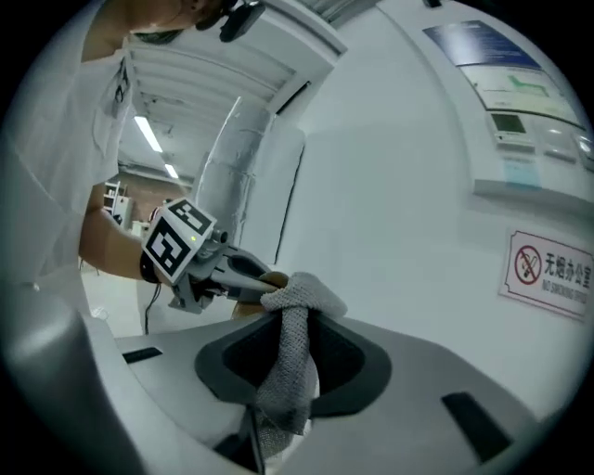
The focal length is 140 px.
Say the depth of the surface at (355, 257).
1: 243 millimeters 2: 493 millimeters 3: 171 millimeters 4: 347 millimeters

4: 347 millimeters

Guess how far the surface at (257, 241) is from the lens.
1: 565 millimeters 2: 795 millimeters

1: 565 millimeters

Say how far the surface at (238, 193) is from the surface at (355, 257).
1: 455 millimeters 2: 927 millimeters 3: 223 millimeters 4: 1891 millimeters

1: 455 millimeters

What's the camera depth reading for the surface at (419, 207)?
1: 44 millimeters 2: 243 millimeters 3: 77 millimeters 4: 137 millimeters

2: 243 millimeters

nearer the camera? the surface at (173, 264) or the surface at (238, 193)
1: the surface at (173, 264) 2: the surface at (238, 193)

1: the surface at (173, 264)

Using depth, how far is the surface at (290, 235) from the surface at (257, 241)?
1: 265 millimeters 2: 138 millimeters

2: 138 millimeters

